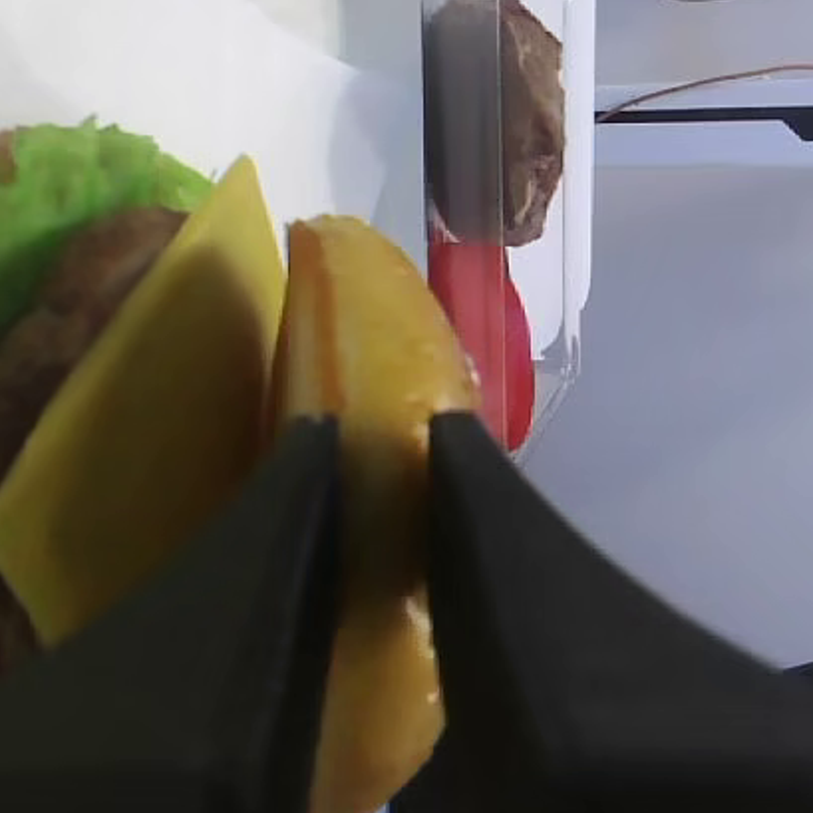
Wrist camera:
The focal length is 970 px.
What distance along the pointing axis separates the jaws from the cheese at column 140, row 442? Roughly 1.7 cm.
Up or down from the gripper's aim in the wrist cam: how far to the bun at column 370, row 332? 2.0 cm up.
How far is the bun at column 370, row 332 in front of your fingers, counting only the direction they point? Roughly 1.3 cm.
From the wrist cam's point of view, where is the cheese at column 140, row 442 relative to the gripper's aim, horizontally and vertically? 3.3 cm to the left and 0.2 cm up.
